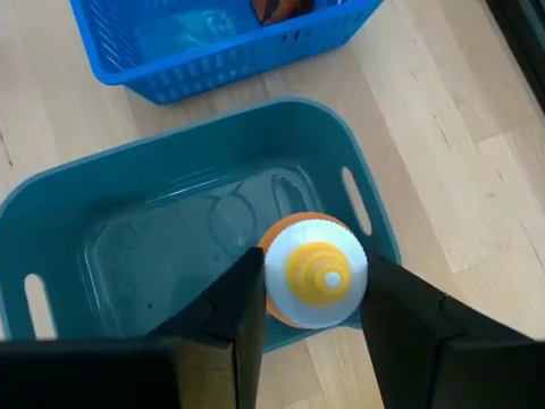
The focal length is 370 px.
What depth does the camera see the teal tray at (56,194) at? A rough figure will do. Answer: 16 centimetres
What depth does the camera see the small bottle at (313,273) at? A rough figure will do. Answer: 9 centimetres
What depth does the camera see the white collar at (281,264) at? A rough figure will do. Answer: 9 centimetres
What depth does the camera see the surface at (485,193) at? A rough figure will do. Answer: 22 centimetres
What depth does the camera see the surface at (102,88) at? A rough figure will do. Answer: 22 centimetres
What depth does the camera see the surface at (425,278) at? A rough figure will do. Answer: 21 centimetres
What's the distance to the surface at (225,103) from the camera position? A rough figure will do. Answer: 22 centimetres
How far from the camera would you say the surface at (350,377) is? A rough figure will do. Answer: 20 centimetres
